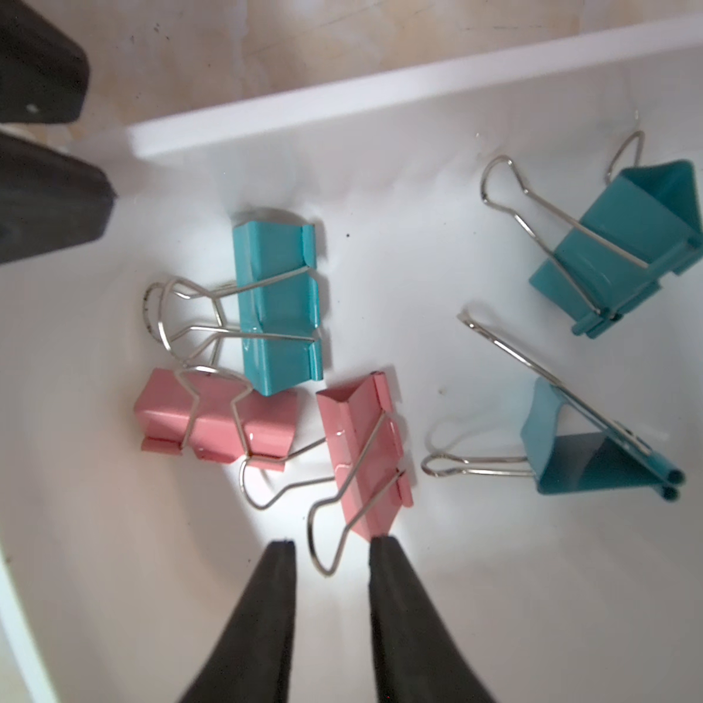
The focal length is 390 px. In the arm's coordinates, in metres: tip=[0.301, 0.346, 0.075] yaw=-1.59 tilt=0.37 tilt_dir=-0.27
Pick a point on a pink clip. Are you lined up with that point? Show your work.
Pink clip: at (364, 450)
Where the gripper would land: (315, 466)
Error right in the picture ≈ 0.017 m
Error up in the picture ≈ 0.010 m
Picture right, in the arm's axes = (cos(yaw), sin(yaw)) = (cos(-1.59), sin(-1.59)) = (-0.019, -1.000)
Picture up, in the arm's axes = (-sin(yaw), cos(yaw)) = (1.000, -0.019)
Move = error right × picture right + error up × picture up = 0.017 × (-0.019, -1.000) + 0.010 × (1.000, -0.019) = (0.010, -0.017) m
Target = tip + move = (0.301, 0.346) + (0.010, -0.017) = (0.311, 0.329) m
Distance to move = √(0.010² + (-0.017)²) = 0.01972 m
Lined up (within 0.02 m)? 0.01972 < 0.02, so yes
